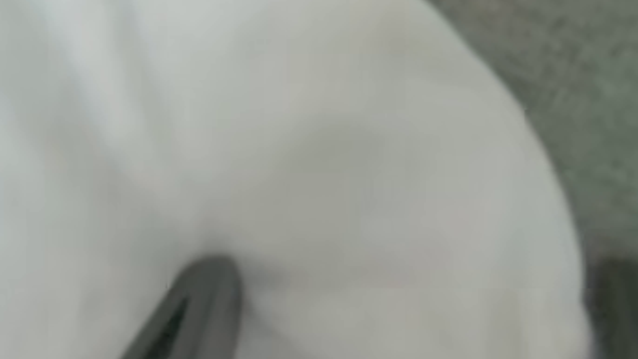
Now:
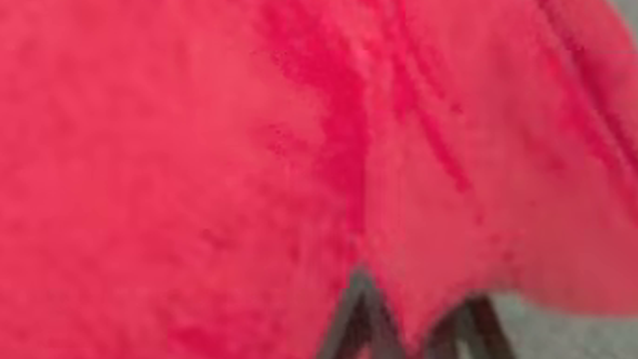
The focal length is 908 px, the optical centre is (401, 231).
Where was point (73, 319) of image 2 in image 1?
out of view
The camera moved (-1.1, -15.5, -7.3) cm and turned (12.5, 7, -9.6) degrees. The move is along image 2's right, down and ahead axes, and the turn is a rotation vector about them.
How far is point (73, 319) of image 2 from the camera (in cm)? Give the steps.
In image 1: out of view, so can't triangulate
Depth by eye ≈ 14.5 cm
